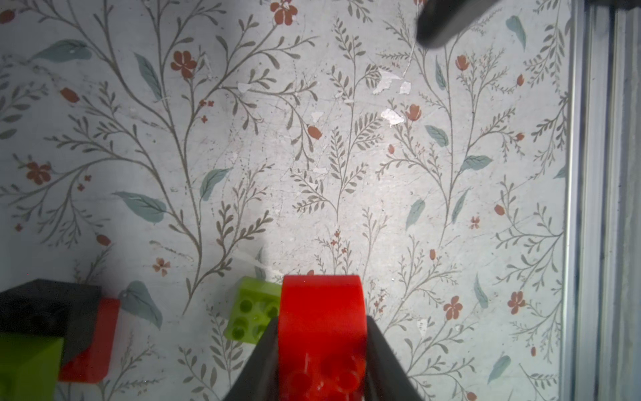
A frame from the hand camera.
(1) Moving the center of a region of interest from the lime green studded plastic brick at pixel <257, 306> over to the red lego brick at pixel <87, 369>, is the horizontal move to the right or left?
Options: right | left
Solution: left
(2) If the arms must not cross, with one working from the image's left and the other from its right, which object goes to the right arm, the red lego brick at pixel <87, 369> or the lime green studded plastic brick at pixel <257, 306>?
Options: the red lego brick | the lime green studded plastic brick
Solution: the lime green studded plastic brick
(3) If you index the photo as a matrix with rows counted from the top, does the red lego brick at pixel <87, 369> sit in a later row than the lime green studded plastic brick at pixel <257, 306>?
Options: no | yes
Solution: yes
(4) Tearing strips off a print of this image starting at its top, which of the red lego brick at pixel <87, 369> or the lime green studded plastic brick at pixel <257, 306> is torn away first?
Options: the lime green studded plastic brick | the red lego brick
Solution: the lime green studded plastic brick
